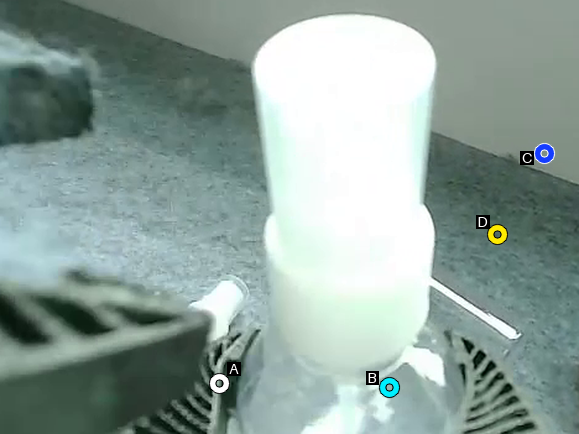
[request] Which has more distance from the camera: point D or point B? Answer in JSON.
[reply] {"result": "point D"}
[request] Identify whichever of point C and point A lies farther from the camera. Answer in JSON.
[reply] {"result": "point C"}
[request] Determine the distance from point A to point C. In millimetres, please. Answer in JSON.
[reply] {"result_mm": 398}
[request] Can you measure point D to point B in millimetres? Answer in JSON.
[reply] {"result_mm": 293}
